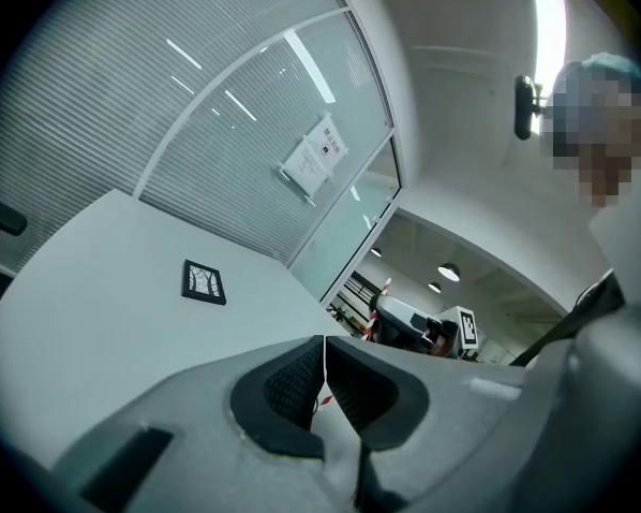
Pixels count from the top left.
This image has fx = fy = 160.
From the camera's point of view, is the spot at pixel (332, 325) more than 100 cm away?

no

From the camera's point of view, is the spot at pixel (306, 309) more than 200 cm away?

no

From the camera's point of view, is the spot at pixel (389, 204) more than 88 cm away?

yes

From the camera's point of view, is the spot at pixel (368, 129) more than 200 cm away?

no

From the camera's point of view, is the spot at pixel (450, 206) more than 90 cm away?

yes

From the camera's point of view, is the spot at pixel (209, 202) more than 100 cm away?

no

